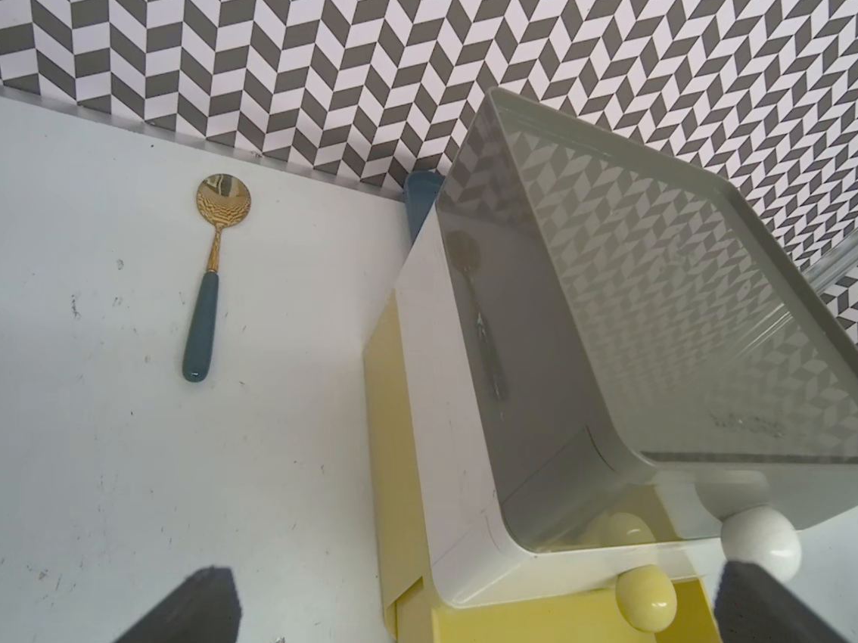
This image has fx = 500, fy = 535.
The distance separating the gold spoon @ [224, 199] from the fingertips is 39 cm.
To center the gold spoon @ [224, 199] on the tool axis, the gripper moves 19 cm left and 4 cm down.
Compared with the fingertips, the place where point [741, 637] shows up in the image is lower.
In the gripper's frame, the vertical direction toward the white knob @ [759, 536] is down.
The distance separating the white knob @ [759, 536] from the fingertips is 17 cm.
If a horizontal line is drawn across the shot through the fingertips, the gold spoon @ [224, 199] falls above it.
